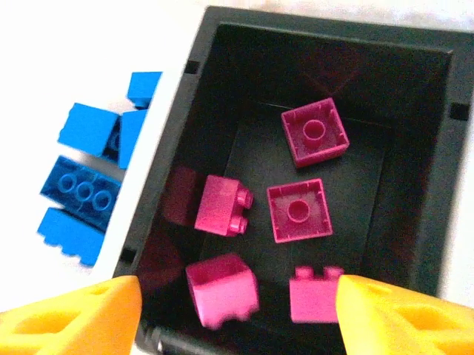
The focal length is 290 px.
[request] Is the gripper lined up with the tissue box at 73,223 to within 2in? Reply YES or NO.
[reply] not in this picture
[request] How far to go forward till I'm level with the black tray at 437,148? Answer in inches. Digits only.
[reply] 1.3
